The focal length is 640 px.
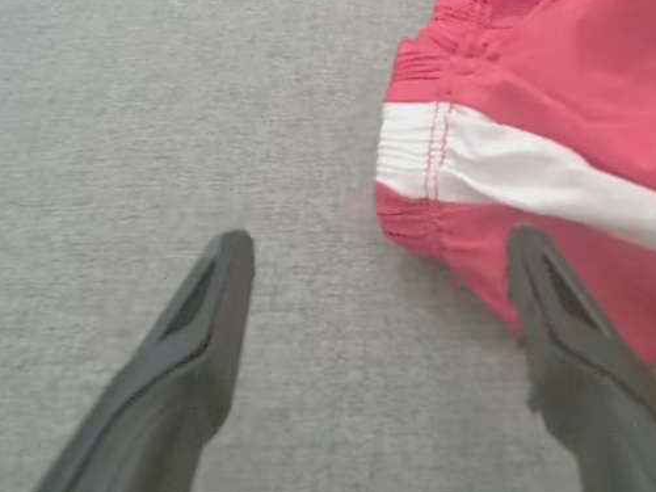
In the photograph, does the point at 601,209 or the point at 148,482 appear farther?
the point at 601,209

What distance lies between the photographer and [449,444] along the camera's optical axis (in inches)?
5.45

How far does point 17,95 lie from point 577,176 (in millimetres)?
183

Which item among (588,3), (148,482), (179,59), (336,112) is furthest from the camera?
(179,59)

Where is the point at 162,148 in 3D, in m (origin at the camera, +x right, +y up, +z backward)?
(-0.050, 0.029, -0.195)

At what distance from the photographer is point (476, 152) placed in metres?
0.144

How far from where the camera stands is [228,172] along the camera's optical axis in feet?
0.614

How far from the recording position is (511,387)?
14.4 cm

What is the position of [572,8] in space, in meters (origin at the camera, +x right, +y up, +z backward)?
(0.069, 0.067, -0.172)

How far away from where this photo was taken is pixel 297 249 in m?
0.169

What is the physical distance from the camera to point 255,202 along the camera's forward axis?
0.180m

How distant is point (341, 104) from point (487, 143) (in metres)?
0.069

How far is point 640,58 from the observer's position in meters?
0.170

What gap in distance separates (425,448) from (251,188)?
85 millimetres

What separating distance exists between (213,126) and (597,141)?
11.4 cm

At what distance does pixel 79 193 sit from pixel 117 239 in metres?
0.023

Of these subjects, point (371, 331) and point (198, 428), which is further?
point (371, 331)

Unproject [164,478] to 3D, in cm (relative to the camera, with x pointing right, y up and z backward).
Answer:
(-1.8, -2.6, -7.5)

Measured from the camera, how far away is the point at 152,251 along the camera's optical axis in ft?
0.566

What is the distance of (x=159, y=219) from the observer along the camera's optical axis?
0.585 feet

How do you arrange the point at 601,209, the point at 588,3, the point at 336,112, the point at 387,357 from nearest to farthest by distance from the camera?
the point at 601,209 → the point at 387,357 → the point at 588,3 → the point at 336,112

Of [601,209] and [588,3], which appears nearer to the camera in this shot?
[601,209]

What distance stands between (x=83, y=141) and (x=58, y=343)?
2.75 inches
